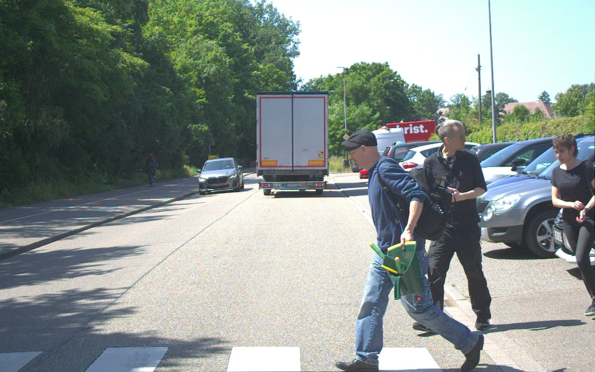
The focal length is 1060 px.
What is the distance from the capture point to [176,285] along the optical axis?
42.3 ft

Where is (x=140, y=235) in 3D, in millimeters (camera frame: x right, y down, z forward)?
(-3149, 1068, 21615)

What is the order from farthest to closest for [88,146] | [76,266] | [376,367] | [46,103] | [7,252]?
[88,146] > [46,103] > [7,252] > [76,266] > [376,367]

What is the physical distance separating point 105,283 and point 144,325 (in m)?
3.65

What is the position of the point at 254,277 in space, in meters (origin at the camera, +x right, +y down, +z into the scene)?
(-0.52, 1.20, 13.53)

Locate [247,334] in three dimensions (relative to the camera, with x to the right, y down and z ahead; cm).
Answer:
(-42, 132, 928)

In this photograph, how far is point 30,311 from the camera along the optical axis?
11.3m

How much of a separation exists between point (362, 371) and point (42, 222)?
2045 centimetres

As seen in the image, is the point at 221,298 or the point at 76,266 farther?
the point at 76,266

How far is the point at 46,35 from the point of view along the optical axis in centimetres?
3783

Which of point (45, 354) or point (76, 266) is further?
point (76, 266)

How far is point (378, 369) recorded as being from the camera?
740cm

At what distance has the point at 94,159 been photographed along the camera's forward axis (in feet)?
163

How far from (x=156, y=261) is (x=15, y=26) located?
23408 mm

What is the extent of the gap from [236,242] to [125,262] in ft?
9.35

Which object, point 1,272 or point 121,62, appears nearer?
point 1,272

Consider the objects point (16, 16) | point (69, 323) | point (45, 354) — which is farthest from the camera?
point (16, 16)

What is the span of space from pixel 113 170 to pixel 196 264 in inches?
1555

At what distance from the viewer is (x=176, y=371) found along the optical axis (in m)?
7.66

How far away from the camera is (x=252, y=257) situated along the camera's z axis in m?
16.1

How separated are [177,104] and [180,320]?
5891cm

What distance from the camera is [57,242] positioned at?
21.3m

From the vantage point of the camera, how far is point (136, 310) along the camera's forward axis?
10.7 m
